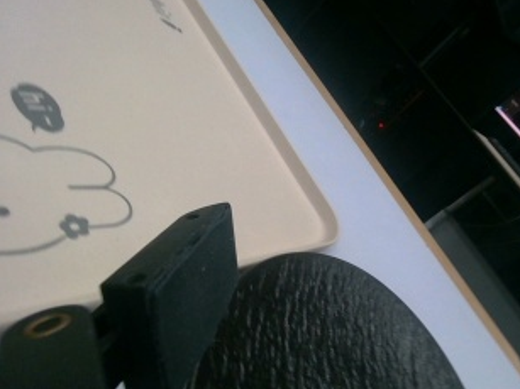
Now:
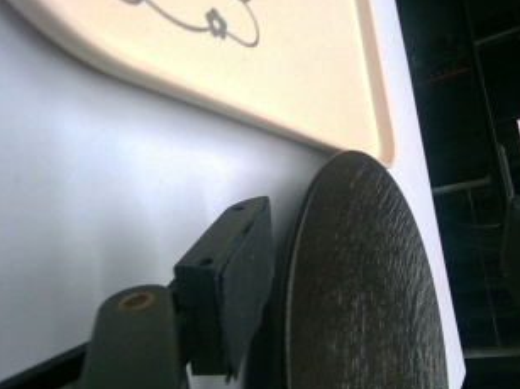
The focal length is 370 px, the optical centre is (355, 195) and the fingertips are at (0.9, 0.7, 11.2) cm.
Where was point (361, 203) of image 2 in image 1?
[300, 299]
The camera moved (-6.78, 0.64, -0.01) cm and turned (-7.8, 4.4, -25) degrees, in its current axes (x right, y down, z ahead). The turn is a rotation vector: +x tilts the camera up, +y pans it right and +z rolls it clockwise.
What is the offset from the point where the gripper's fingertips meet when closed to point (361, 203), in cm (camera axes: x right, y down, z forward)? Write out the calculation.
In image 1: (300, 299)
Lens distortion: small
Corrected for the turn = (300, 299) rotated by (7.8, -4.4, 25) degrees = (245, 211)
Shift in x = 245 − 361 = -116 px
Pixels from centre = 245 − 355 = -110 px
Depth = (focal length × move right − pixels from centre × move ahead) ÷ shift = (370 × (-6.78) − (-110) × (-0.01)) ÷ (-116) = (-2508.6 − 1.1) ÷ (-116) = -2509.7 ÷ (-116) = 21.6 cm
Right of the camera = (x − centre x) × depth ÷ focal length = (361 − 355) × 21.6 ÷ 370 = 0.4 cm
Down from the camera = (y − centre y) × depth ÷ focal length = (203 − 195) × 21.6 ÷ 370 = 0.5 cm
Offset = (right, down, depth) − fingertips = (0.4, 0.5, 21.6) − (0.9, 0.7, 11.2) = (-0.5, -0.2, 10.4) cm
Between the fingers? no
